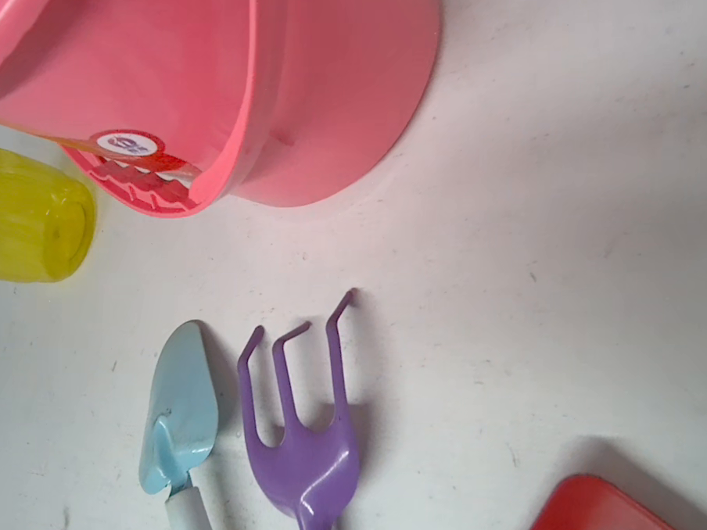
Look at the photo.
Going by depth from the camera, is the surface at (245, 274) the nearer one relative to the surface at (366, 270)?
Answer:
no
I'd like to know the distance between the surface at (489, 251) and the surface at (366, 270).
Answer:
63 millimetres
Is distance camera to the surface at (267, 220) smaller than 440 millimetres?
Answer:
yes
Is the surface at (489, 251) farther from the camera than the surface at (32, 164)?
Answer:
no
